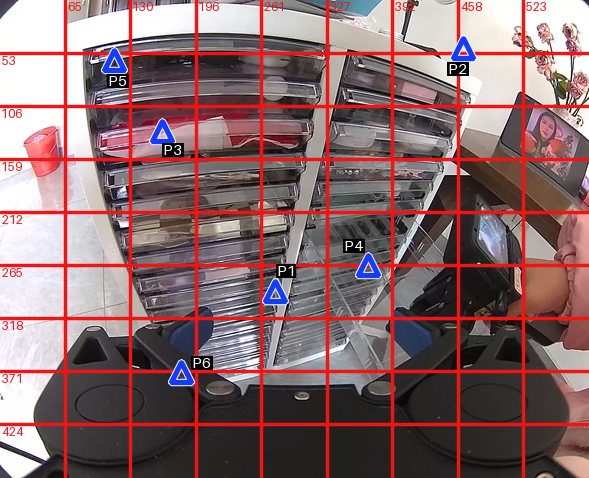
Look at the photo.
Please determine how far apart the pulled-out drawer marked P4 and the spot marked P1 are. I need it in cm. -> approx. 20.2 cm
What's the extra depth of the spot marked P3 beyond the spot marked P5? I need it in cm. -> approx. 7.3 cm
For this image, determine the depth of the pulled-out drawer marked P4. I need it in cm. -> approx. 55.9 cm
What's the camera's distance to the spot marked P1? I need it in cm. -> approx. 49.1 cm
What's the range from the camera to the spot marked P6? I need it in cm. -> approx. 6.5 cm
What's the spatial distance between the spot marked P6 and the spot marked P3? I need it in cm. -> approx. 24.3 cm
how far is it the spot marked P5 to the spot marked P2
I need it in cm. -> approx. 142.1 cm
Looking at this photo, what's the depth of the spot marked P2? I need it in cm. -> approx. 89.4 cm
